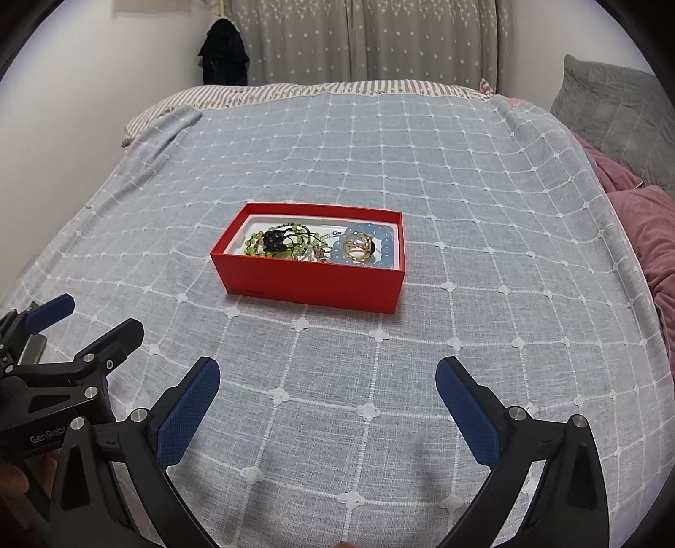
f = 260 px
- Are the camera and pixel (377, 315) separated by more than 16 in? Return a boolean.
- False
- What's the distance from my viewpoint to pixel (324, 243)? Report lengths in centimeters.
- Roughly 25.8 cm
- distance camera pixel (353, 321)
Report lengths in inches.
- Roughly 9.3 in
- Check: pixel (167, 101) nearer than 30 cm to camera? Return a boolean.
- False
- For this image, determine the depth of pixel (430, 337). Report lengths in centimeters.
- Roughly 21.8 cm
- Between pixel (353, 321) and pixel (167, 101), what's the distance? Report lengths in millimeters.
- Roughly 1148 mm
